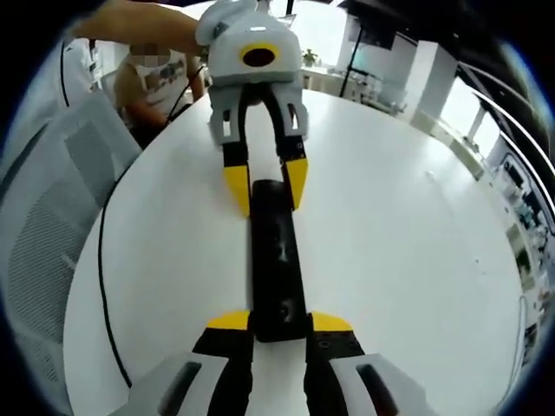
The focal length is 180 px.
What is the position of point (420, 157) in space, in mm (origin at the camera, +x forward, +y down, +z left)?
(368, -176, -387)

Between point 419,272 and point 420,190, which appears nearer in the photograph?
point 419,272

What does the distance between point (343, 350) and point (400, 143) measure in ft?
1.72

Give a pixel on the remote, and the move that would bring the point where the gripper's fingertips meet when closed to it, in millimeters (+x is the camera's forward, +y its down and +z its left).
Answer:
(277, 260), offset (1, -28, 12)

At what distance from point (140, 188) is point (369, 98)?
3.00 metres

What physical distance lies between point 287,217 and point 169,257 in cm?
11.4

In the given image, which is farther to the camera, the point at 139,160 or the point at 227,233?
the point at 139,160

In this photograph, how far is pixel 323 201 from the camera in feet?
0.67

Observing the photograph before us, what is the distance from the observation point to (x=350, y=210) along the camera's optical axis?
0.664 ft

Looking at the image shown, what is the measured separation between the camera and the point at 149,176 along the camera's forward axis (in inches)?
7.77

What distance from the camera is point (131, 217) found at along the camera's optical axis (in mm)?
158

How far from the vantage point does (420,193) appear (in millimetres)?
256

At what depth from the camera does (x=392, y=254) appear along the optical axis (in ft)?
0.57

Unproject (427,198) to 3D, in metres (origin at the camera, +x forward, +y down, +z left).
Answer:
(0.252, -0.041, -0.271)

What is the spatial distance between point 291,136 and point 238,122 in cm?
5.0

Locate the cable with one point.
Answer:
[100, 260]

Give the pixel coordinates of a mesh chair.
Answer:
(43, 234)

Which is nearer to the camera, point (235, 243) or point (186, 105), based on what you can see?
point (235, 243)

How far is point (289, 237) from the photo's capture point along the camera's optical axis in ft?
0.47

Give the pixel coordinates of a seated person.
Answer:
[156,69]

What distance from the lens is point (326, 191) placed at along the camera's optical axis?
216mm
